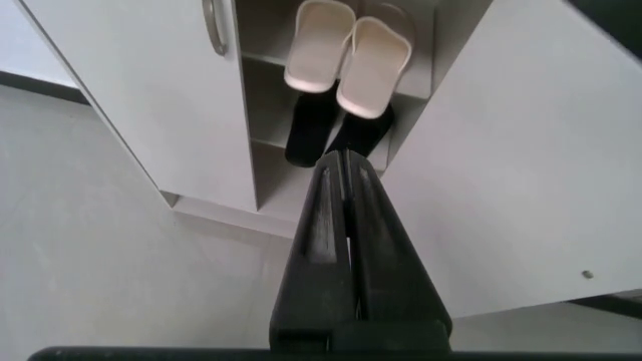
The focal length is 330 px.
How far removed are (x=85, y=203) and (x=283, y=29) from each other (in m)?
0.84

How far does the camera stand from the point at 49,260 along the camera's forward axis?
891mm

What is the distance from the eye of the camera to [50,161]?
41.18 inches

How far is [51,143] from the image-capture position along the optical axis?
3.494 feet

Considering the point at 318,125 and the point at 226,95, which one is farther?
the point at 318,125

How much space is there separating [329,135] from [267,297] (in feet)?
1.61

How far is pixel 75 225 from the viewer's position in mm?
950

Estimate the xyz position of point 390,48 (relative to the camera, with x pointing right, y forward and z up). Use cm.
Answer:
(11.1, 50.5, 19.9)

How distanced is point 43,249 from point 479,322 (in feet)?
4.23

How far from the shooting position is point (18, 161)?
1.04 metres

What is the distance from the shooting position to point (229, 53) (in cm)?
43.9

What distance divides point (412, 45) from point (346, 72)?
11.4 cm

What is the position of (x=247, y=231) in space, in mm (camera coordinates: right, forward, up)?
(-222, 1021, -166)

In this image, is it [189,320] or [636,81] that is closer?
[636,81]

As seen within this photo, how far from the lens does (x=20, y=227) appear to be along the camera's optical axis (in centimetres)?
93.3

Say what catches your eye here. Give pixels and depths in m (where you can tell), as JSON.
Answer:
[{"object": "open door", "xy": [522, 171]}, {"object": "black slippers", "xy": [305, 135], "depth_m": 0.716}, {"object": "white slippers", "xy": [320, 45]}]

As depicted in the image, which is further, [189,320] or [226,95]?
[189,320]

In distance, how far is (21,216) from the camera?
0.95m
